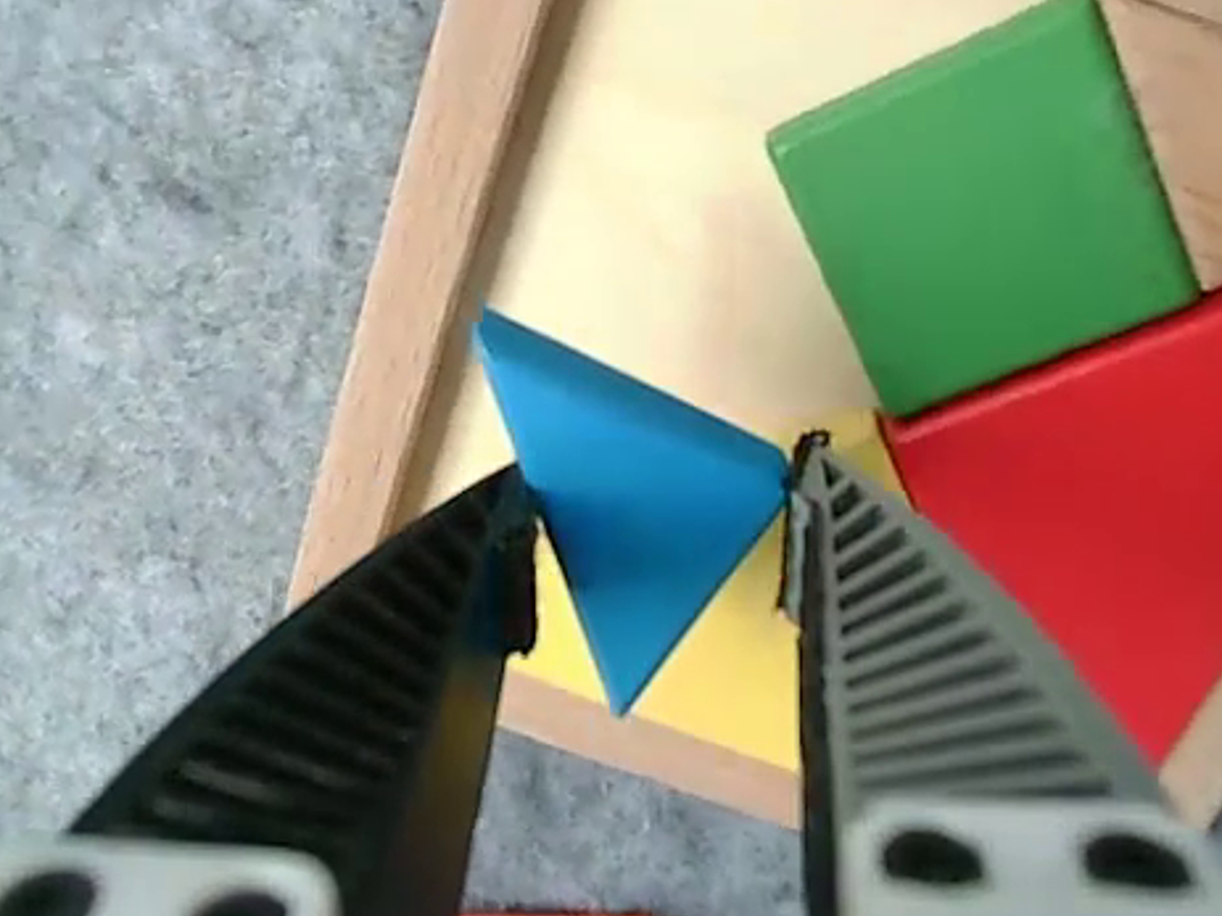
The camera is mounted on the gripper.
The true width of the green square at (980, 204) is 0.035 m.
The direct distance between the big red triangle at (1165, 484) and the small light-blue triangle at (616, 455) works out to 0.064 m.
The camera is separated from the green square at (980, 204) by 0.126 m.
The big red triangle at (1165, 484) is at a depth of 0.135 m.
